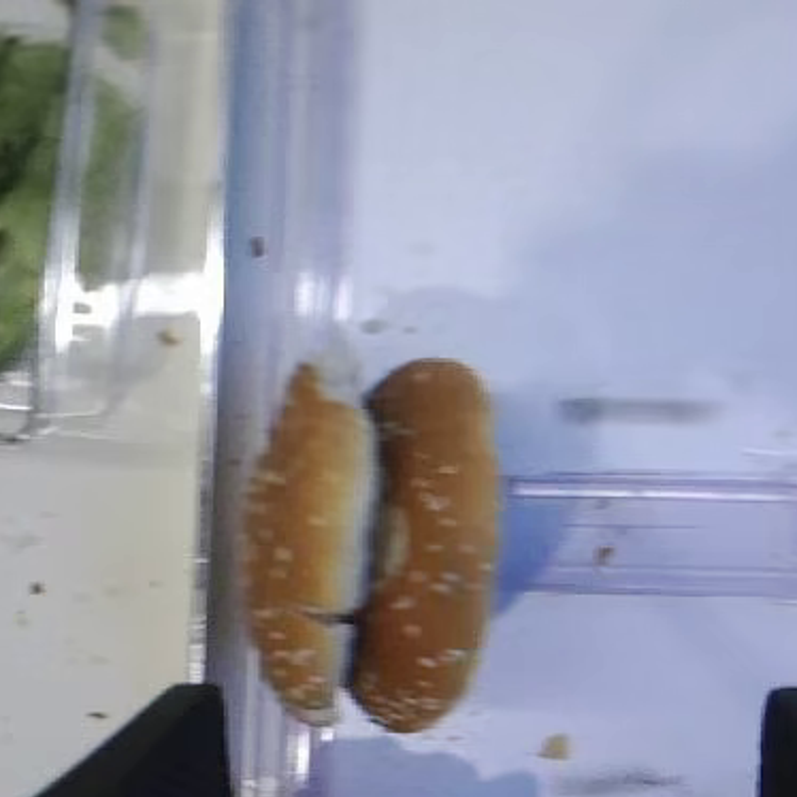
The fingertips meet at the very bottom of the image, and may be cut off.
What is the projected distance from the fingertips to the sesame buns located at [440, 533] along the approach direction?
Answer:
104 millimeters.
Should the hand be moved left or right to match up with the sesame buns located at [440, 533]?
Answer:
Left.
